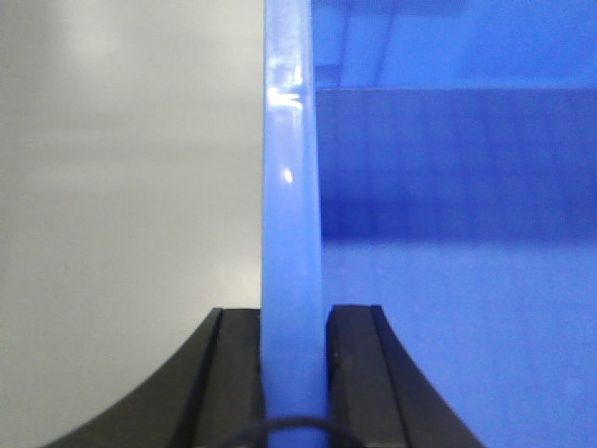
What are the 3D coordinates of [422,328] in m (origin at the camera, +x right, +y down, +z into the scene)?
(0.079, 0.072, 0.270)

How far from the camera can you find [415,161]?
0.30 meters

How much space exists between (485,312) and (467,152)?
0.10 metres

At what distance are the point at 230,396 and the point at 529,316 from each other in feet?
0.78

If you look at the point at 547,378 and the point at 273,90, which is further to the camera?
the point at 547,378

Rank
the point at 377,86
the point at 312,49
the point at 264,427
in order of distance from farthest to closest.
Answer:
the point at 377,86 → the point at 312,49 → the point at 264,427

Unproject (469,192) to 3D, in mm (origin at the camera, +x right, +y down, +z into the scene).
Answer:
(115, -8, 292)

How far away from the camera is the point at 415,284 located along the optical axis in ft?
0.90

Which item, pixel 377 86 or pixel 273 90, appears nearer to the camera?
pixel 273 90

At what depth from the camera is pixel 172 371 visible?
0.278ft

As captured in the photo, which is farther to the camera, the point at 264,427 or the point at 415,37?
the point at 415,37

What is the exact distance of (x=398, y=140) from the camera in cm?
29.9

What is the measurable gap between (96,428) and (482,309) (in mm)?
239

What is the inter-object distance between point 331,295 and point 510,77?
0.19 metres

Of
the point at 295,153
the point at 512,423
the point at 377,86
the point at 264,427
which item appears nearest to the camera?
the point at 264,427

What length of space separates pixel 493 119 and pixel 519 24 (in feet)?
0.20

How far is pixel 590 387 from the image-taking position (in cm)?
23.8

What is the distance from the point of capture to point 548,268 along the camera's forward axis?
11.03 inches

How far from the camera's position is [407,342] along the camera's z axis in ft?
0.90

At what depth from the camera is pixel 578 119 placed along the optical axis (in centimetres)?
33.4

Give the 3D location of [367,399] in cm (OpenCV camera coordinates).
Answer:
(1.4, 3.3, 8.0)

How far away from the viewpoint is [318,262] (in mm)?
110

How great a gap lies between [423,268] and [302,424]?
0.21 meters
